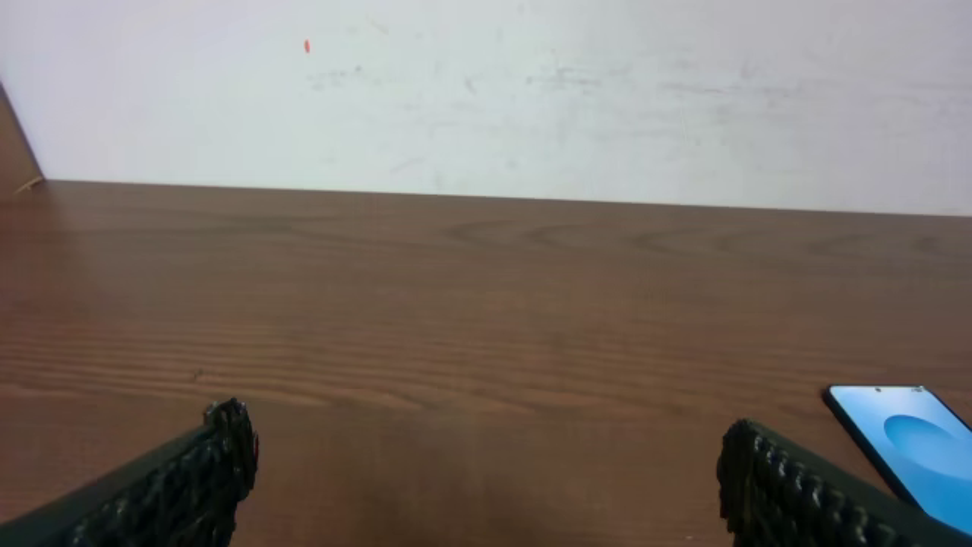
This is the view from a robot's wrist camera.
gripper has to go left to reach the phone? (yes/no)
no
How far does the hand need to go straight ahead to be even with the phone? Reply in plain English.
Close to 158 mm.
